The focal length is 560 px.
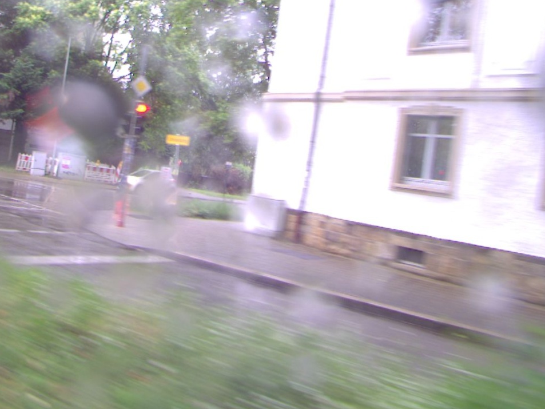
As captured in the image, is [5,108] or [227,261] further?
[5,108]

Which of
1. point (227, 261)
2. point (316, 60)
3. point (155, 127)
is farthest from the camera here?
point (155, 127)

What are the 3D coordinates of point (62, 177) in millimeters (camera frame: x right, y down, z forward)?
(-12786, -1583, 33143)

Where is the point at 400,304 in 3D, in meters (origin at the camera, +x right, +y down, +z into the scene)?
(1.94, 1.48, 9.10)

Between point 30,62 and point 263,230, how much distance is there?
23348mm

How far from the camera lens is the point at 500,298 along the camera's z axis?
11.2m

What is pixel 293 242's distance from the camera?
1517 cm

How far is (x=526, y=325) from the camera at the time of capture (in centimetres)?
894

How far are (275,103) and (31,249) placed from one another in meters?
8.87

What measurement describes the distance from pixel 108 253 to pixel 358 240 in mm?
6013

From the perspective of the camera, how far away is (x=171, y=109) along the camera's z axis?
36.5m

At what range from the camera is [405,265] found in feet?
42.1

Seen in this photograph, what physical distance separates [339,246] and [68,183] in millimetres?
22605

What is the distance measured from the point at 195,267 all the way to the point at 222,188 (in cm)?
4586

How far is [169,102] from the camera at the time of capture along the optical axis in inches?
1442

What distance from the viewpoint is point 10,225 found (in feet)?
37.3

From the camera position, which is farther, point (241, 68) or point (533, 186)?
point (241, 68)

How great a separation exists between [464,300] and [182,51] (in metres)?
30.9

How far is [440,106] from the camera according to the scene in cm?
1246

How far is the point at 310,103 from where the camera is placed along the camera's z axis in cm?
1520

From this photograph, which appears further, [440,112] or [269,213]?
[269,213]

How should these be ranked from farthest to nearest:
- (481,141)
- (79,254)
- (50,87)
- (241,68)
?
(50,87) > (241,68) > (481,141) > (79,254)

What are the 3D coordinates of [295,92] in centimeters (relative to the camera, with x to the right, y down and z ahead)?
(59, -294, 1548)
